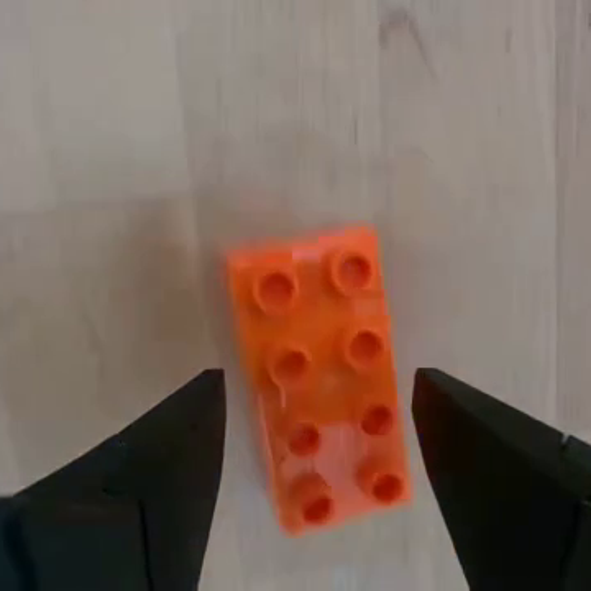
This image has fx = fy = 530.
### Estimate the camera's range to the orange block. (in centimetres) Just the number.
10.9

